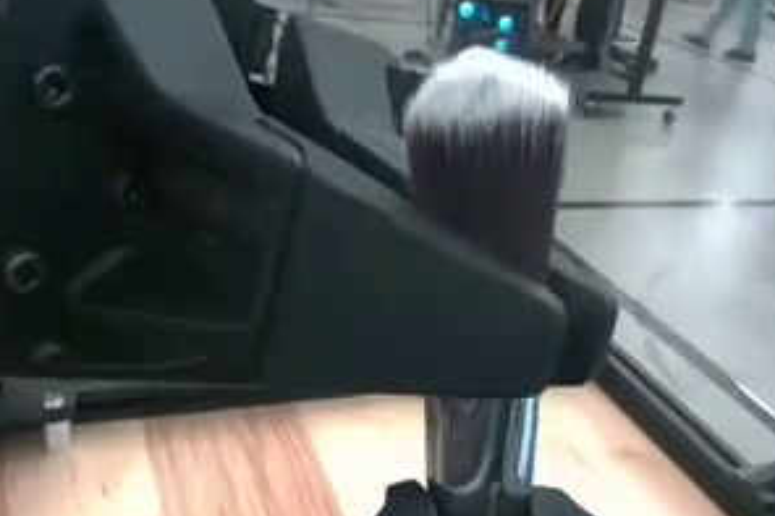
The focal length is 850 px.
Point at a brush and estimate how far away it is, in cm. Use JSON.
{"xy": [485, 127], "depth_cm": 8.8}
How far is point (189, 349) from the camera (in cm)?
9.7
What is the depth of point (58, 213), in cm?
9.9
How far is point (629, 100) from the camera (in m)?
4.373
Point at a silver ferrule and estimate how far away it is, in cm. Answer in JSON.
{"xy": [480, 430], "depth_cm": 9.6}
